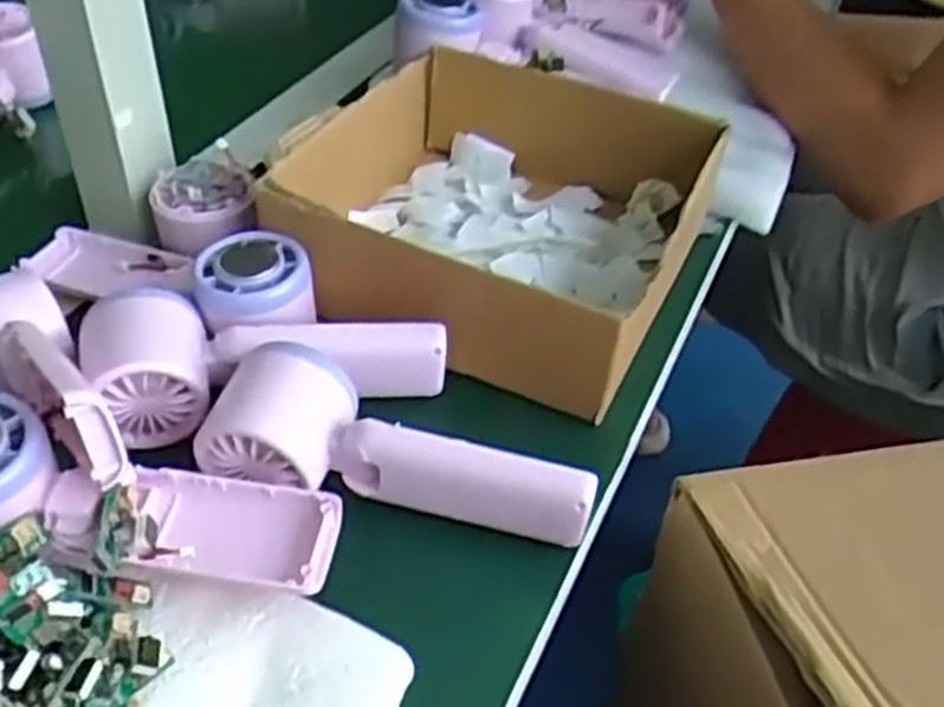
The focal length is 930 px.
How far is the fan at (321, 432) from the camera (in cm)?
39.5
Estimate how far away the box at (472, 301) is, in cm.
51.6
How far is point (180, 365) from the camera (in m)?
0.416
